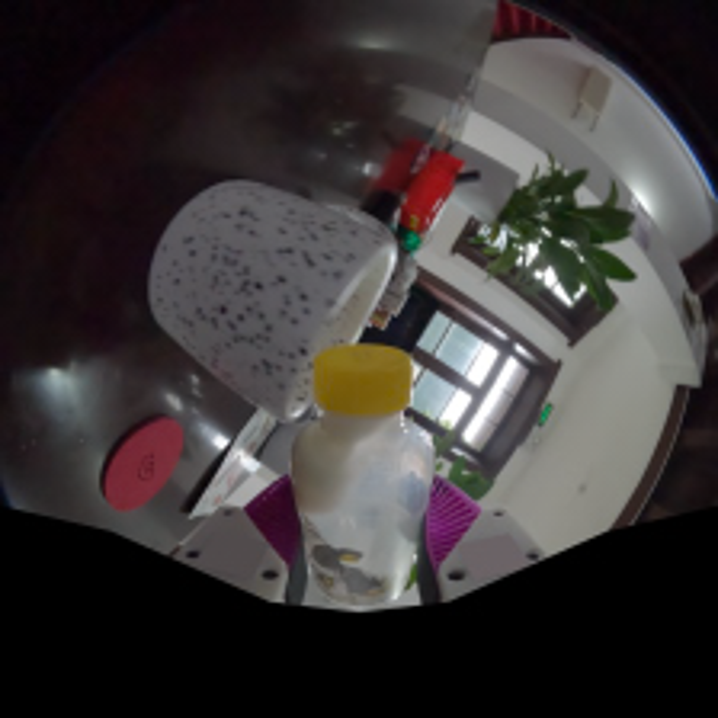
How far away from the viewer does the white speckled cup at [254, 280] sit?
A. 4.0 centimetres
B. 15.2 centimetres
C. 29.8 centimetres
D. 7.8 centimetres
D
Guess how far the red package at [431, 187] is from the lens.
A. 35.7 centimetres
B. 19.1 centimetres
A
